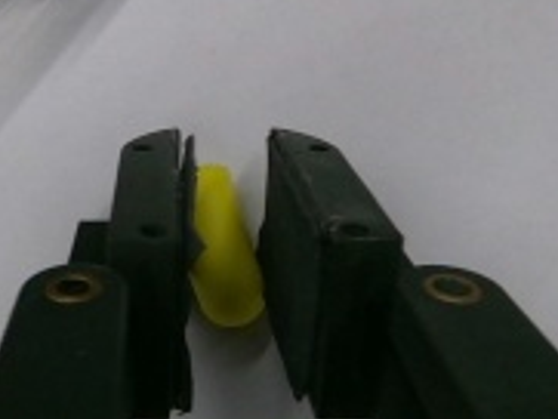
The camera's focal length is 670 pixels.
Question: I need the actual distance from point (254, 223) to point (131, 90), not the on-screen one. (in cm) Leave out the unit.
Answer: 4.1

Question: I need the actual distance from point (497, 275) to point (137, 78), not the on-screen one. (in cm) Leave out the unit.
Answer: 7.2

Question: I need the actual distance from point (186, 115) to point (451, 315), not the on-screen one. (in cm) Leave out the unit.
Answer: 6.8

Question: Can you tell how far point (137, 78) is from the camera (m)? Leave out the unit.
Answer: 0.125

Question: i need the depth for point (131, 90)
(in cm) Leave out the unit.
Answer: 12.5

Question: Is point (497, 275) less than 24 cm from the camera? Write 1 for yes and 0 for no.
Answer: 1

